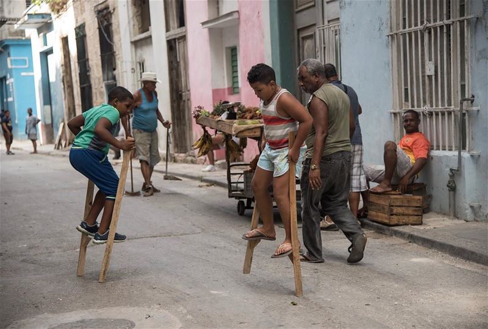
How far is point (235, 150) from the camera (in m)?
10.414
